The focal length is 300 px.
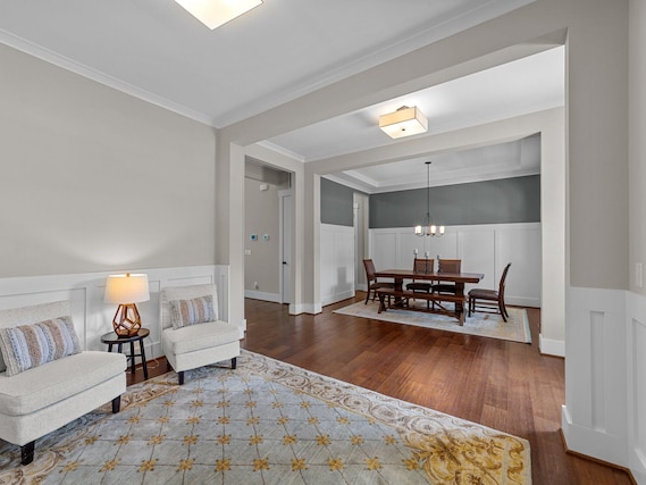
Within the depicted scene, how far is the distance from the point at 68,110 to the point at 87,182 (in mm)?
649

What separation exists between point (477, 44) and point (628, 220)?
151 cm

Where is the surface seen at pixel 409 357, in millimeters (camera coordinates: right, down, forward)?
(975, 1307, 3399)

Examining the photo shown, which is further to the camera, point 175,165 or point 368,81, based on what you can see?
point 175,165

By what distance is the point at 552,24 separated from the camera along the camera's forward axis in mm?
1958

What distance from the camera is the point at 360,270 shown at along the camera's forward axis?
853 centimetres

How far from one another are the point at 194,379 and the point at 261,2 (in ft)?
10.0

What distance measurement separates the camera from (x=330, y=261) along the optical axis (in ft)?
21.6

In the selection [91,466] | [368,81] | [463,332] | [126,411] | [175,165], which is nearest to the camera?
[91,466]

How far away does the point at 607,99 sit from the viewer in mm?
1797

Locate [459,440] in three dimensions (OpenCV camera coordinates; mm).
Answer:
(875, 1275, 1938)

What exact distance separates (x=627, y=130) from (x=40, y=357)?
3.95 metres

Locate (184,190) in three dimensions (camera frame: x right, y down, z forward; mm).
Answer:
(-1726, -648, 3601)

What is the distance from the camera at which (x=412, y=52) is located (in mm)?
2448

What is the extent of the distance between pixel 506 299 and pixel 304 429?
6132 millimetres

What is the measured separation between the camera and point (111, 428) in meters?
1.99

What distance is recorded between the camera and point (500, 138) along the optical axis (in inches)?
153

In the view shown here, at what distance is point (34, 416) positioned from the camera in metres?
1.65

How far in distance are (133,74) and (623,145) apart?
12.8ft

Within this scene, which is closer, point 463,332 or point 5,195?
point 5,195

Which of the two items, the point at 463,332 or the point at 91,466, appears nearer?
the point at 91,466

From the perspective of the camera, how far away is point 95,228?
2.80m

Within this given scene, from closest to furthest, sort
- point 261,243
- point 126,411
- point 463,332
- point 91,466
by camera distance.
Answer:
point 91,466, point 126,411, point 463,332, point 261,243
